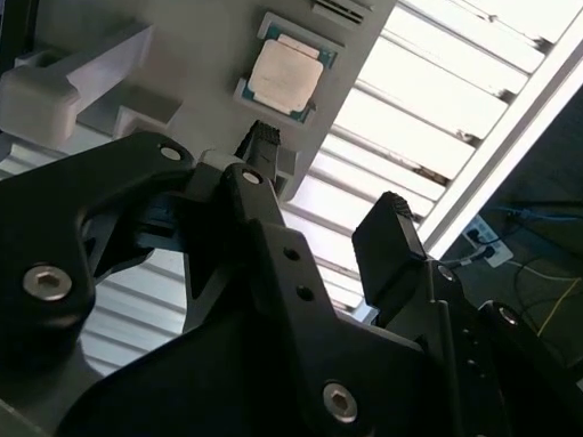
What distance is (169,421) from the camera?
0.060 m

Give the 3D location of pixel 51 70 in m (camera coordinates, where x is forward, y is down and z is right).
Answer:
(0.203, -0.068, -0.109)

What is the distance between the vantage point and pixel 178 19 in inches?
11.75

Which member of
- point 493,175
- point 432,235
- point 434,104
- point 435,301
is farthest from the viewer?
point 432,235

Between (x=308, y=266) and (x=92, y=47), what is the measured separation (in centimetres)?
21.7

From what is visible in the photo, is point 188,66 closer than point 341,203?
Yes

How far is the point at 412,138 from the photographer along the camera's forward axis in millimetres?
345

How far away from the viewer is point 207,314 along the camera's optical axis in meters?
0.098

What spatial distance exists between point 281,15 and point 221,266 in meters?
0.241

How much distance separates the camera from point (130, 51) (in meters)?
0.282

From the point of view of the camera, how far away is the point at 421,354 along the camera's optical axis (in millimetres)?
92

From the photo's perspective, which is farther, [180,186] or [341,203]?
[341,203]

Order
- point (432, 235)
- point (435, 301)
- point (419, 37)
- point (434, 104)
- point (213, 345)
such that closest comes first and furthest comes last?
point (213, 345) < point (435, 301) < point (419, 37) < point (434, 104) < point (432, 235)

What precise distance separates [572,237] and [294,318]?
1.492 meters

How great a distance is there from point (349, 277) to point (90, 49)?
0.286 m

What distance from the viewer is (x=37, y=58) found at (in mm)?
293

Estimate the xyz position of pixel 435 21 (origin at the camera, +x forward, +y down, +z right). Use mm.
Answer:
(299, -134, 97)

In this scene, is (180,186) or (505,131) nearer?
(180,186)

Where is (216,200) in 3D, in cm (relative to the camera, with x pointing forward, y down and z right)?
(11.1, -0.5, -1.8)

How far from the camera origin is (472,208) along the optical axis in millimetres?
374

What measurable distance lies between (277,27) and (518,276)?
140.0 centimetres

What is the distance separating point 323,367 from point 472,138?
1.048 ft

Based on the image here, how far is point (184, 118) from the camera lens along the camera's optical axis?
33.7 cm
